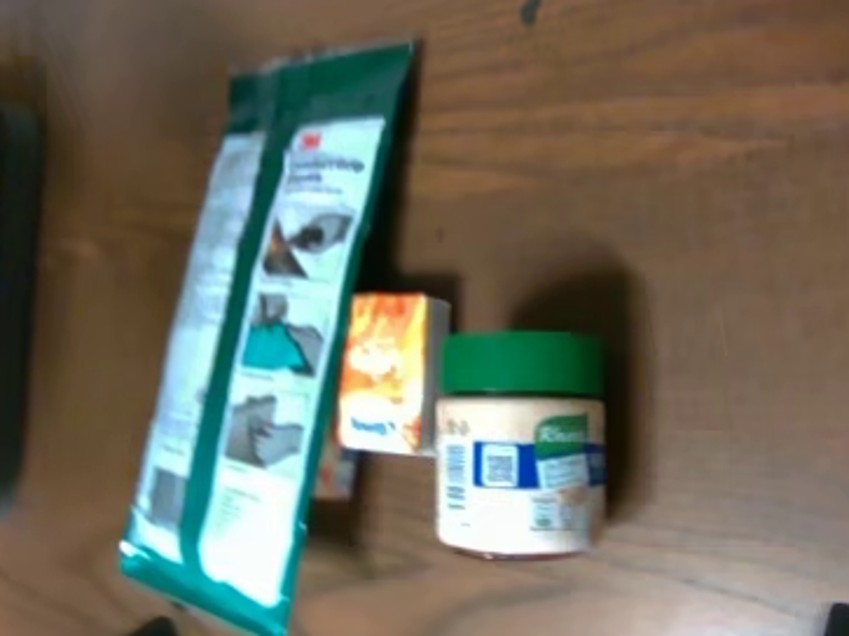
Prompt: For someone standing behind the camera and facing the same way, is the barcode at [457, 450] to their right or left of the green packet at [218, 522]?
Options: left | right
Response: right

Prompt: Sweeping upward from the bottom border of the picture, would the green packet at [218, 522] be reached before the green lid?
Options: yes | no
Response: yes

Prompt: If a spotlight sweeping sideways lit the green packet at [218, 522] first and then the package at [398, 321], which way was it moving, right or left?
Options: right | left
Response: right

